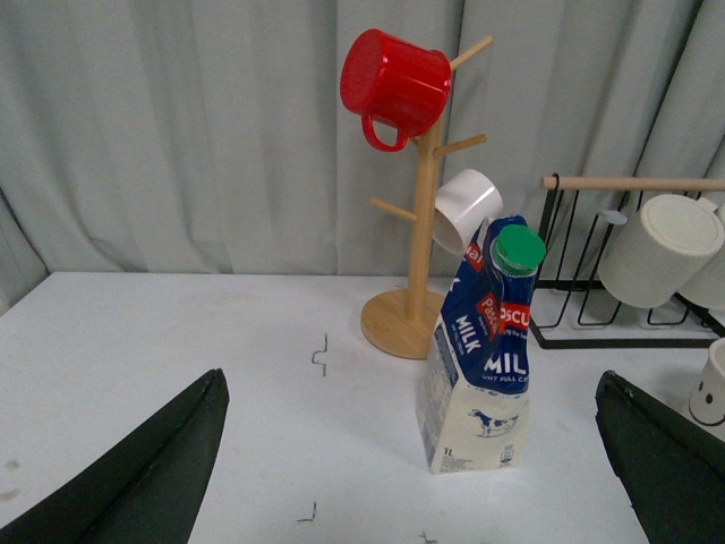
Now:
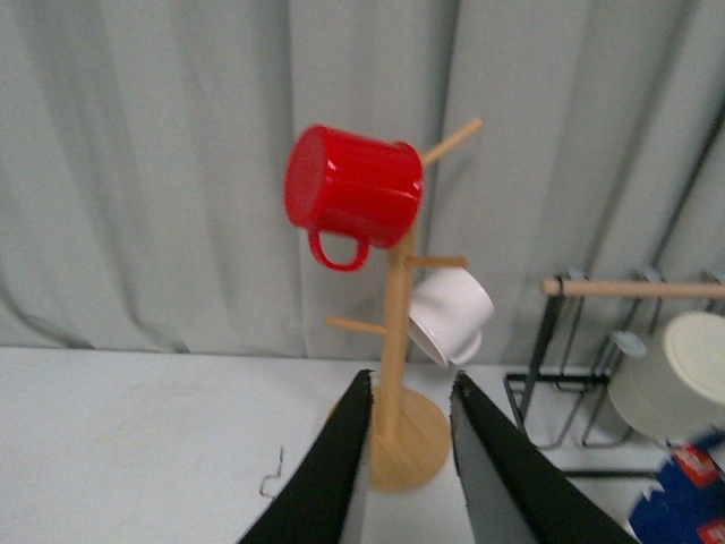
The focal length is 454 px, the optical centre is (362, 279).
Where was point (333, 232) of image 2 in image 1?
[380, 118]
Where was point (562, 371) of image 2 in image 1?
[558, 278]
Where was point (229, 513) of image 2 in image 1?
[288, 376]
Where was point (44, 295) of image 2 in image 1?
[112, 217]
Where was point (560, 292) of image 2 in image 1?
[556, 186]
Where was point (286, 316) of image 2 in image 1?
[322, 231]
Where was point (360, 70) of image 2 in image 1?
[394, 1]
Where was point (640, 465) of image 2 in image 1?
[624, 337]
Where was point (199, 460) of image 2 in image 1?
[257, 343]
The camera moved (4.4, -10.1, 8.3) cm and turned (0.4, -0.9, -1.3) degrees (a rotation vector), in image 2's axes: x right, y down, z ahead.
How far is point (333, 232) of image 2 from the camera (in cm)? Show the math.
In image 1: (380, 118)
Lens distortion: small
Corrected for the turn = (380, 118) rotated by (-0.4, 0.9, 1.3) degrees = (391, 122)
Parallax in y = 122 − 232 = -110 px
Pixels from centre = 122 − 279 = -157 px
Depth = (focal length × move down − pixels from centre × move ahead) ÷ parallax = (454 × (-10.1) − (-157) × 8.3) ÷ (-110) = (-4585.4 − (-1303.1)) ÷ (-110) = -3282.3 ÷ (-110) = 29.8 cm
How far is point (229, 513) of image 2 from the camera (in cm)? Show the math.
In image 1: (288, 376)
Lens distortion: small
Corrected for the turn = (288, 376) rotated by (-0.4, 0.9, 1.3) degrees = (293, 377)
Parallax in y = 377 − 513 = -136 px
Pixels from centre = 377 − 279 = 98 px
Depth = (focal length × move down − pixels from centre × move ahead) ÷ parallax = (454 × (-10.1) − 98 × 8.3) ÷ (-136) = (-4585.4 − 813.4) ÷ (-136) = -5398.8 ÷ (-136) = 39.7 cm
